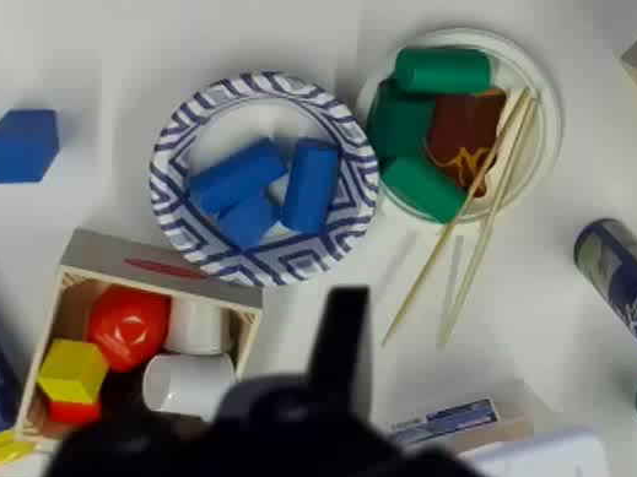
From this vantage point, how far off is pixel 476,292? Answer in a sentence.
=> Pixel 476,292 appears at a camera distance of 0.691 m.
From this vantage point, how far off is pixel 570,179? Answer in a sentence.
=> Pixel 570,179 appears at a camera distance of 0.661 m.
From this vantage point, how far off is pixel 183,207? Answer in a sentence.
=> Pixel 183,207 appears at a camera distance of 0.631 m.
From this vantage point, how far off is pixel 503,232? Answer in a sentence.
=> Pixel 503,232 appears at a camera distance of 0.674 m.
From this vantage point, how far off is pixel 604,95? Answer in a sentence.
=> Pixel 604,95 appears at a camera distance of 0.639 m.
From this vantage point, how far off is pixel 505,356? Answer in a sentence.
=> Pixel 505,356 appears at a camera distance of 0.714 m.
